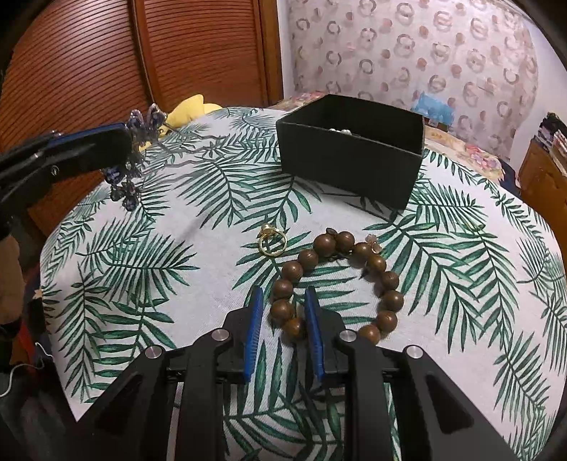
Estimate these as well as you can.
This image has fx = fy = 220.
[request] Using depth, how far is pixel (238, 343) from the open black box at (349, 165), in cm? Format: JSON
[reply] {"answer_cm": 15.7}
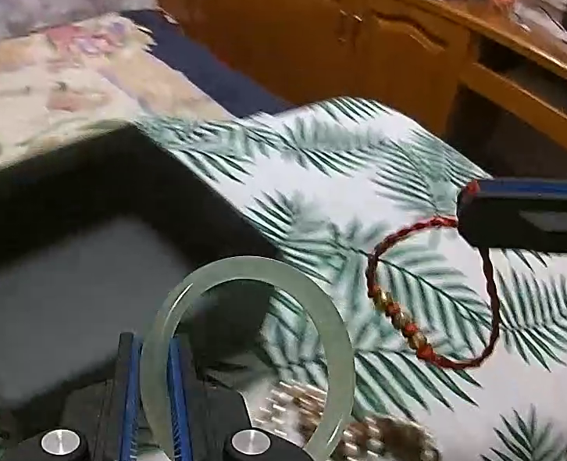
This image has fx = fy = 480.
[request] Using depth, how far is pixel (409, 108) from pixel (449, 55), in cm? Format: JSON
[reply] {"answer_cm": 21.8}
